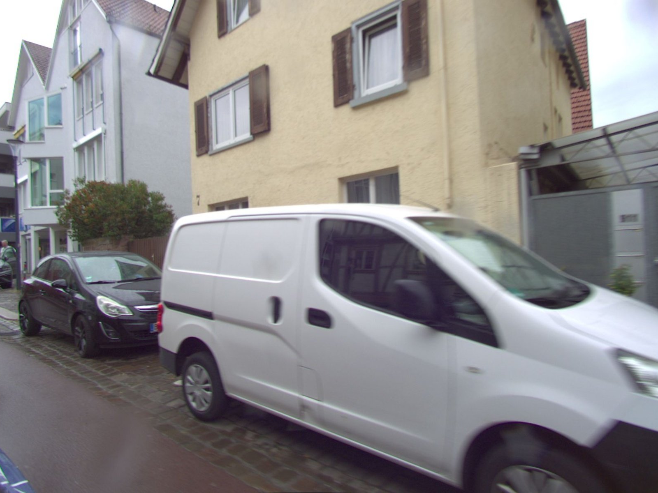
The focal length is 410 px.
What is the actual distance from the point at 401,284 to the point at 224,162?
313 inches

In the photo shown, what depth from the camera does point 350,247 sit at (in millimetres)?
2477

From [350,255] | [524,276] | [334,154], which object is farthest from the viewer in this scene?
[334,154]

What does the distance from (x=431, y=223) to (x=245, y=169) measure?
8.18 m

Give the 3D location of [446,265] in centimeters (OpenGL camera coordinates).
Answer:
(63, -10, -223)

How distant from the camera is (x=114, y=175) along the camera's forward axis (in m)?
18.0

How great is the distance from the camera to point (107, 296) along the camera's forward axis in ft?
18.0

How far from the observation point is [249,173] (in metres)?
9.75

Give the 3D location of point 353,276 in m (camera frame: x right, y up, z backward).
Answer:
(0.18, -0.22, -3.05)

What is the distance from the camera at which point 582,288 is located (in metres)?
2.27

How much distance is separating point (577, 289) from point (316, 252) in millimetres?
1502

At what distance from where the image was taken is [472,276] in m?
2.10

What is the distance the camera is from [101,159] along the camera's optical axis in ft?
63.8

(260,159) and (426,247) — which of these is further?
(260,159)

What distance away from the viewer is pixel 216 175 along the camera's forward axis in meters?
10.7

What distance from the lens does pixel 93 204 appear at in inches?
581

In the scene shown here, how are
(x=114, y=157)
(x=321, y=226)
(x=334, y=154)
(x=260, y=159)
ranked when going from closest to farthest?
(x=321, y=226) → (x=334, y=154) → (x=260, y=159) → (x=114, y=157)

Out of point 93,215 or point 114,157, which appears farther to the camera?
point 114,157

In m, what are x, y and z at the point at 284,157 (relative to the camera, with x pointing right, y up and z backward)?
(-0.98, 1.91, -9.01)

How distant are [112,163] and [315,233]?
60.8 feet

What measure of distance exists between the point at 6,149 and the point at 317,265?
40.8m

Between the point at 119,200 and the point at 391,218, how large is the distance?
49.4 feet

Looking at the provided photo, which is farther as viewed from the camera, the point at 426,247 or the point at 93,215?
the point at 93,215
